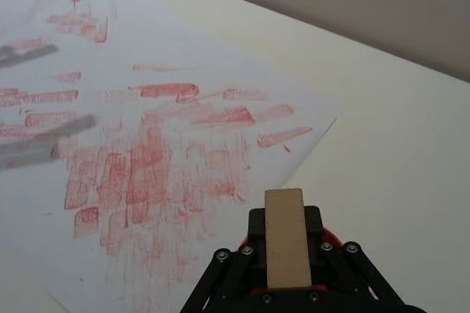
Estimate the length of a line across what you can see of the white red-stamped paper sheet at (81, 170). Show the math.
Physical size ≈ 21.4 cm
Endpoints: (16, 254), (193, 28)
Apparent size = √((193 - 16)² + (254 - 28)²) = 287 px
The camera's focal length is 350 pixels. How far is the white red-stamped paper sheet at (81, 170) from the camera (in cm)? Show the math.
Distance from the camera = focal length × physical size / apparent size = 350 × 21.4 / 287 = 26.1 cm
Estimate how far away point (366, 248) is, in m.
0.210
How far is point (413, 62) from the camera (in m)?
0.328
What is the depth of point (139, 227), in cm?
20.0
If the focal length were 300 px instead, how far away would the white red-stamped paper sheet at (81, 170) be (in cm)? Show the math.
Distance from the camera = focal length × physical size / apparent size = 300 × 21.4 / 287 = 22.4 cm
